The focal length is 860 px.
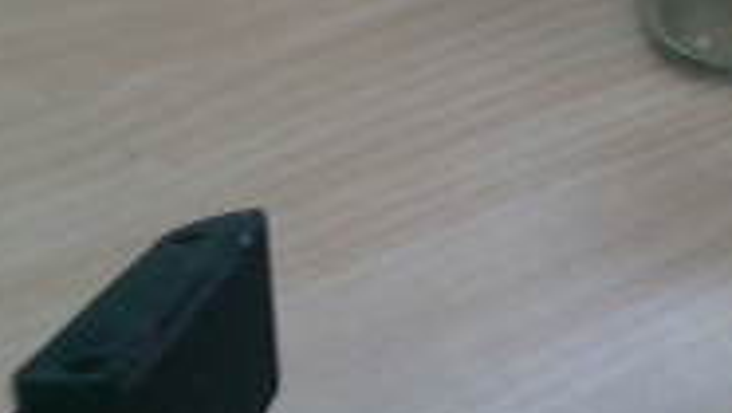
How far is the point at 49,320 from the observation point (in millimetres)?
157

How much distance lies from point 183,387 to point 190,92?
0.127 metres

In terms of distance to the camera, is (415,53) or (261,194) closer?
(261,194)

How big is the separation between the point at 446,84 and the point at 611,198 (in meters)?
0.048

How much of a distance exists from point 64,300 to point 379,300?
0.182ft

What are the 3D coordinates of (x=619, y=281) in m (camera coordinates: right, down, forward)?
(0.048, 0.014, 0.155)

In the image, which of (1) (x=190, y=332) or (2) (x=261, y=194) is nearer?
(1) (x=190, y=332)

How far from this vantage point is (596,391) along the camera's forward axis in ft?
0.460

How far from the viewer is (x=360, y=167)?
0.585 ft

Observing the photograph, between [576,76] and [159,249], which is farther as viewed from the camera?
[576,76]

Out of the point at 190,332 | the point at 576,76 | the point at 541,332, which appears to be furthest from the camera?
the point at 576,76

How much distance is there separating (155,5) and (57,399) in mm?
164

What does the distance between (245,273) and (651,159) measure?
114 millimetres

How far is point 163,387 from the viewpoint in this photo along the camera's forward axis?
7.4 centimetres

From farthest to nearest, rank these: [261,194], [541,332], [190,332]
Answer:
[261,194] > [541,332] > [190,332]

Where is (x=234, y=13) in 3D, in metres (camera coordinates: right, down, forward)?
(-0.031, -0.047, 0.216)

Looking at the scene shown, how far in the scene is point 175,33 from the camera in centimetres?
21.1

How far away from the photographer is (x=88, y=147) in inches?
7.31

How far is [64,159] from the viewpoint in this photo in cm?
18.4

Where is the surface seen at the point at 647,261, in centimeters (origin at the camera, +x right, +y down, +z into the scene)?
(5.4, 1.1, 15.8)

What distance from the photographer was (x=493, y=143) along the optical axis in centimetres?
18.2

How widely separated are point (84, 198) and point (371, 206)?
5.6cm

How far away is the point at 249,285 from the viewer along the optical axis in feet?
0.300
